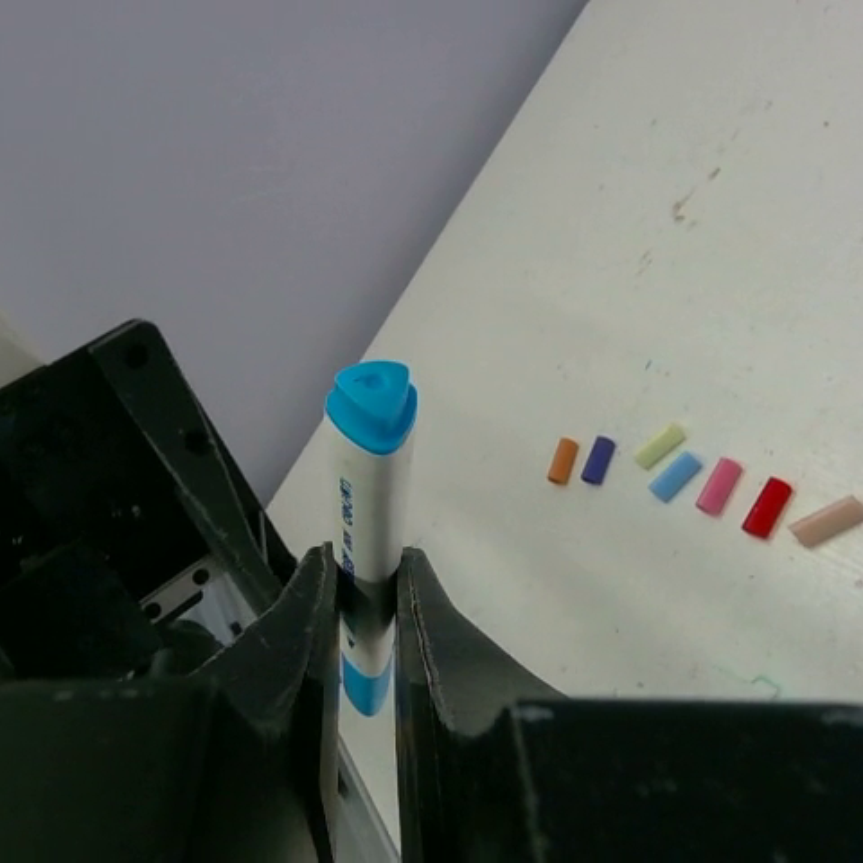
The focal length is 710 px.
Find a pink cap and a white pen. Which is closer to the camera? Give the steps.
Pink cap: pixel (721, 484), depth ≈ 38.1 cm
White pen: pixel (369, 409), depth ≈ 9.8 cm
Comparison: 9.8 < 38.1
Answer: white pen
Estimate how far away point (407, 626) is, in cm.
10.6
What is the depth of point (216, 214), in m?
0.712
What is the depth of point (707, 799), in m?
0.034
